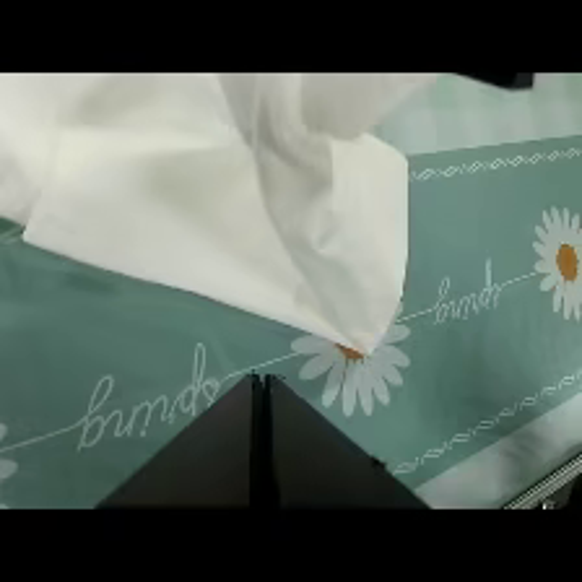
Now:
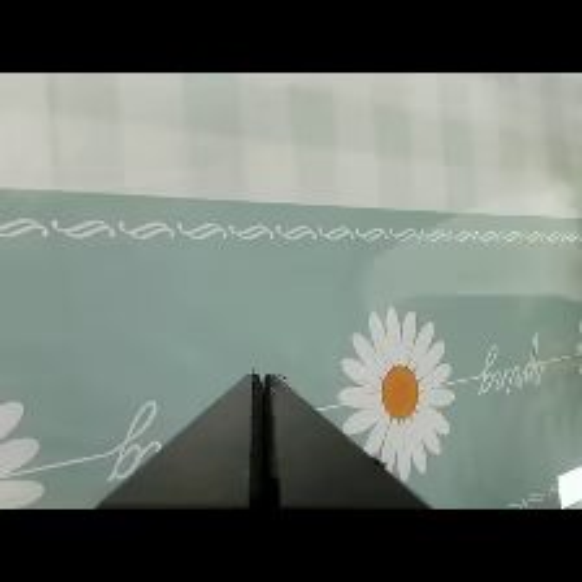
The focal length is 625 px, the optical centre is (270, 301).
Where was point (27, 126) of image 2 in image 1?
out of view
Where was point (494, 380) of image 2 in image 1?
[450, 309]
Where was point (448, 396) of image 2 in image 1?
[403, 331]
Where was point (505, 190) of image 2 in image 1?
[443, 125]
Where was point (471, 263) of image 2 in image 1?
[414, 201]
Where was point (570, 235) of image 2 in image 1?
[516, 158]
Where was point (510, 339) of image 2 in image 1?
[462, 268]
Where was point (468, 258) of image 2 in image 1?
[411, 197]
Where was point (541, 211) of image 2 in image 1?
[484, 139]
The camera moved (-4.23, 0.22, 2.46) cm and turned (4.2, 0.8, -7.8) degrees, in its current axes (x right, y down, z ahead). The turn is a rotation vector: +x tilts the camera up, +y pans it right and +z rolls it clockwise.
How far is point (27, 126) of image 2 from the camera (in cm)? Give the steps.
Same point in image 1: out of view, so can't triangulate
Depth by eye ≈ 30.2 cm
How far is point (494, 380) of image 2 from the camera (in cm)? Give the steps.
Same point in image 1: (450, 309)
Lens distortion: small
Without the rotation = (450, 309) rotated by (-4.2, -0.8, 7.8) degrees = (436, 379)
Parallax in x = 436 − 494 = -58 px
Pixels from centre = 436 − 270 = 166 px
Depth = (focal length × move right − pixels from centre × move ahead) / parallax = (625 × (-4.23) − 166 × 2.46) / (-58) = (-2643.75 − 408.36) / (-58) = -3052.11 / (-58) = 52.6 cm
